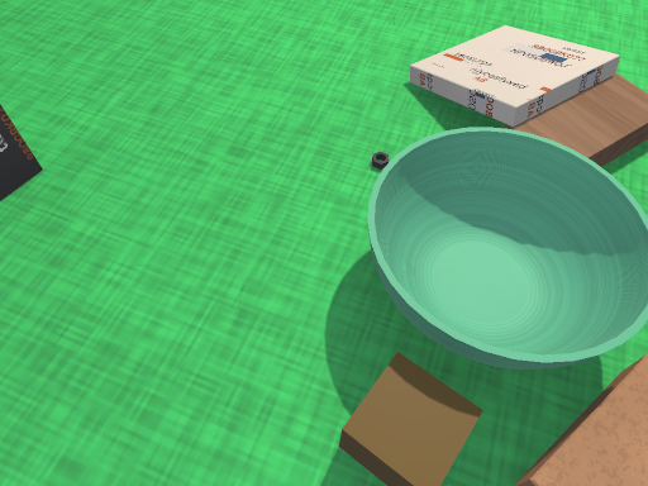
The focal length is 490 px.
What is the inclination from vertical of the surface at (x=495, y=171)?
26°
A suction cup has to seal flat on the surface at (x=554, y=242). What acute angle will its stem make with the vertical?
49°
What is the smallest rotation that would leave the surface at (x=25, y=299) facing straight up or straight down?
0°
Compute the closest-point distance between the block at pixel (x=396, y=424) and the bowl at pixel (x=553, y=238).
1.2 cm
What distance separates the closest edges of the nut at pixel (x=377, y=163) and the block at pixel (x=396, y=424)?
12.9 cm
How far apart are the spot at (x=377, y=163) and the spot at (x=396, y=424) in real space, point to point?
16.1 cm
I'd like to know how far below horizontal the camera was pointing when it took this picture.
55°
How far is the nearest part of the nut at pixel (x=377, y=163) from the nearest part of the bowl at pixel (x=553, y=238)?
4.3 cm
